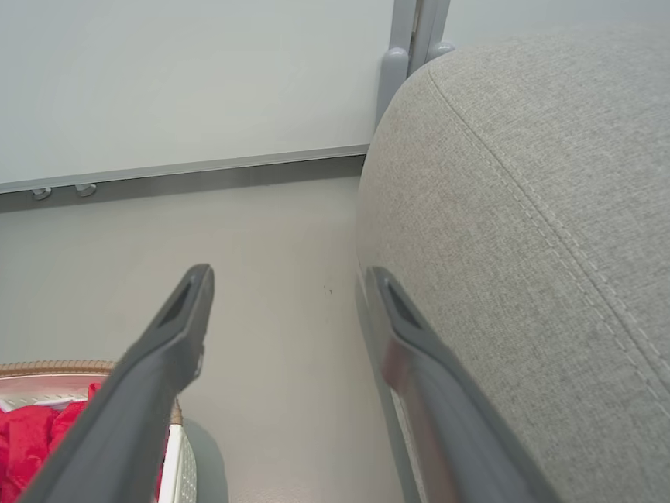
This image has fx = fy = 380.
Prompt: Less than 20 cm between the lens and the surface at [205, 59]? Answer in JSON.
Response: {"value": false}

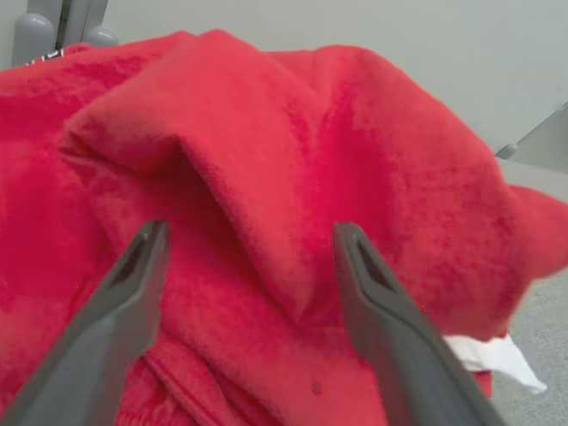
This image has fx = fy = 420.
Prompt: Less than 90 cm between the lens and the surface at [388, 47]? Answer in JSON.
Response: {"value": true}

